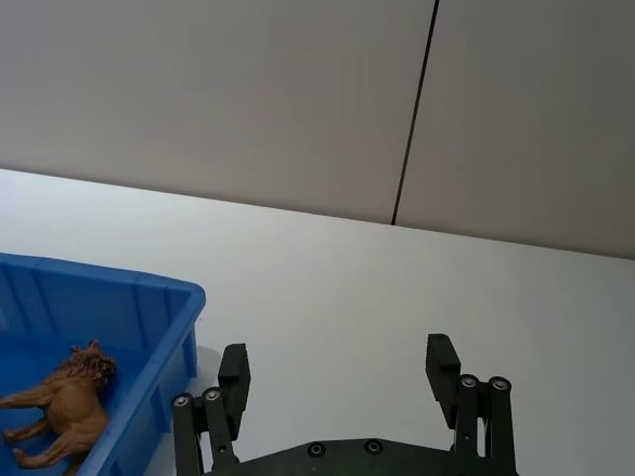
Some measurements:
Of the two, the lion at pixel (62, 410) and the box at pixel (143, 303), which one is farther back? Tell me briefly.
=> That would be the box.
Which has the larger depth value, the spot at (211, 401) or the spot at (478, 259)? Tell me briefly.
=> It's the spot at (478, 259).
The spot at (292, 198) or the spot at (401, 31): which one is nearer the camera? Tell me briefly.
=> The spot at (401, 31) is closest.
